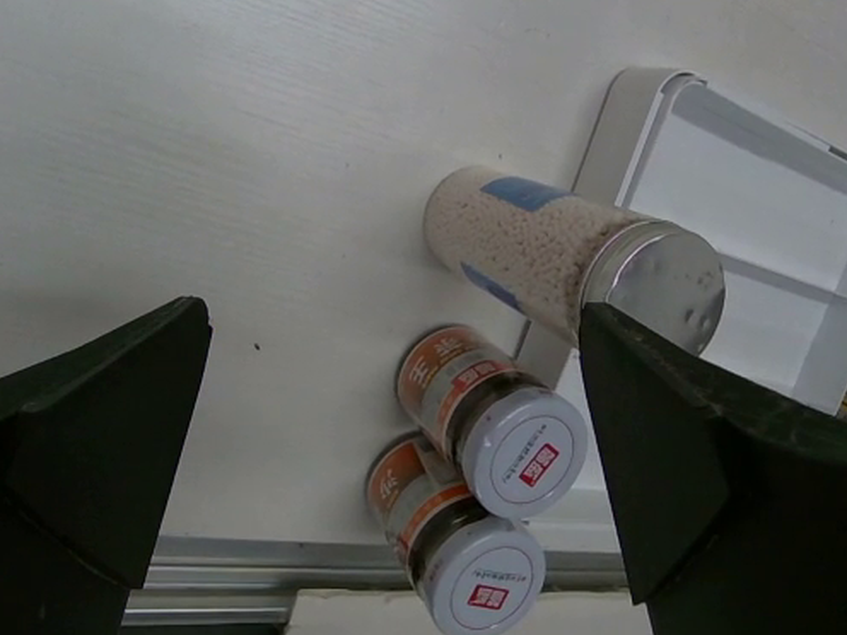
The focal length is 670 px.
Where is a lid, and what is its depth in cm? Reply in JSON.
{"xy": [523, 451], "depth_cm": 30.0}
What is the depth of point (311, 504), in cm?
37.5
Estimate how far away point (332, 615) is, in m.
0.392
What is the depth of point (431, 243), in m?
0.355
